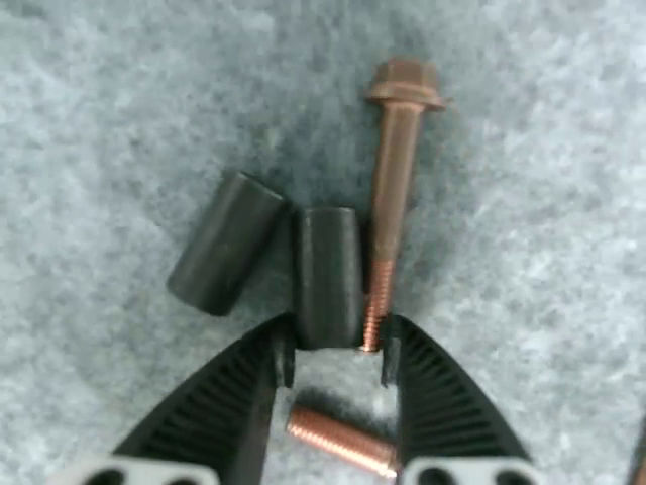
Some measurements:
- What's the camera depth reading for the copper bolt @ (x=394, y=172)?
- About 11.5 cm.
- Is the black tube sleeve @ (x=328, y=276) less than 5.4 cm from the camera? Write 1 for yes and 0 for no.
- 0
- Tell me the distance between the copper bolt @ (x=394, y=172) and the spot at pixel (x=536, y=270).
- About 5.0 cm.
